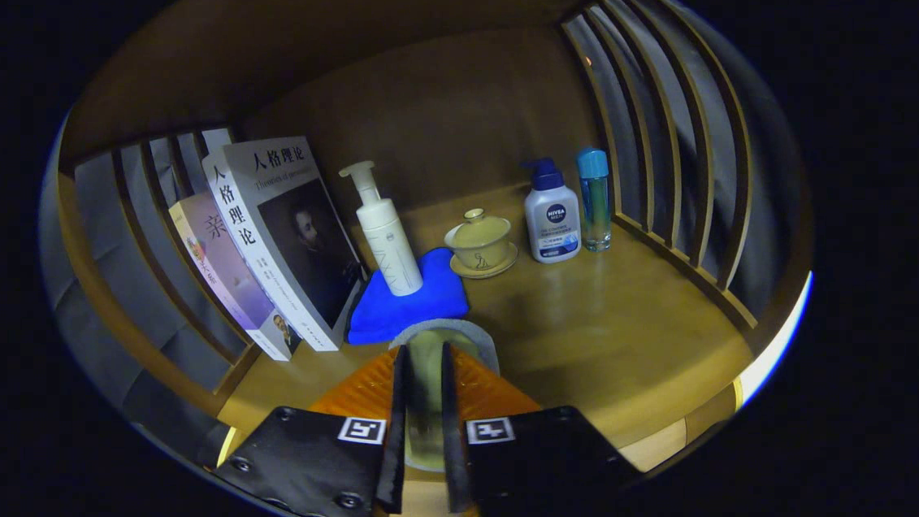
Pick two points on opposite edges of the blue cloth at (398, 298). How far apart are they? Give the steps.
Real size ~ 12.7 cm
Opposite edges: (352, 314), (461, 279)
Size in the image = sqrt((461 - 352)**2 + (314 - 279)**2) = 114 px
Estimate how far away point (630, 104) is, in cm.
18.2
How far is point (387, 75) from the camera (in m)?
0.288
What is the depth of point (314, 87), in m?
0.296
